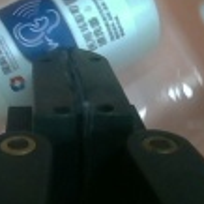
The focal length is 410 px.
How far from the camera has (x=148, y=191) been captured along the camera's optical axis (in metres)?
0.065

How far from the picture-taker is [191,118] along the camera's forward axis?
148 mm

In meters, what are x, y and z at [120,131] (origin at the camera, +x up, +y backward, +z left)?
(-0.006, -0.078, -0.003)

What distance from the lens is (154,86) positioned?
143 millimetres

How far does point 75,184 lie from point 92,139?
0.010 m

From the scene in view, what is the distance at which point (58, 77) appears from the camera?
89 mm

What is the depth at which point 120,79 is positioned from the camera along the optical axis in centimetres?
13.9

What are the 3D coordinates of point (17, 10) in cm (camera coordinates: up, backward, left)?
(2.4, -10.3, 2.2)

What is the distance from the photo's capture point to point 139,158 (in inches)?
2.75

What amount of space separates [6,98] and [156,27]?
0.147 ft

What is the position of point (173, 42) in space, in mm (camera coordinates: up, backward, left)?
(20, -143, -23)

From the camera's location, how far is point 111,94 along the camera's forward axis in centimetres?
8.3

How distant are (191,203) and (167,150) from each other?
0.014m

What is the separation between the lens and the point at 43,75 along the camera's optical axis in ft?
0.292

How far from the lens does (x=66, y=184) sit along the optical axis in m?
0.079
